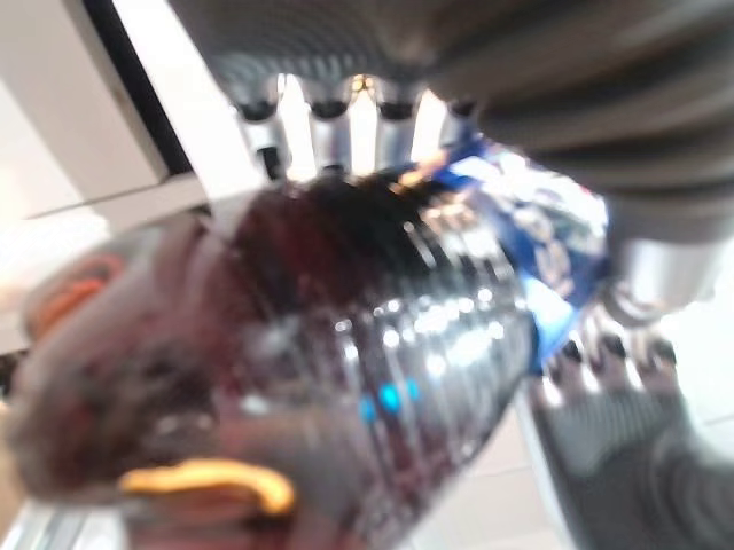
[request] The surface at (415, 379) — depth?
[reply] 2.3 in
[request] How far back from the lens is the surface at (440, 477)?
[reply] 2.5 in
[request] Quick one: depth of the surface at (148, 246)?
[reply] 2.6 in
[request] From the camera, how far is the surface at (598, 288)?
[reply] 3.5 in
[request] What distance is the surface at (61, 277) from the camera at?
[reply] 2.6 in
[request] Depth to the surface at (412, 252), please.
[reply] 2.7 in
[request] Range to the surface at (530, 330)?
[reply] 3.1 in
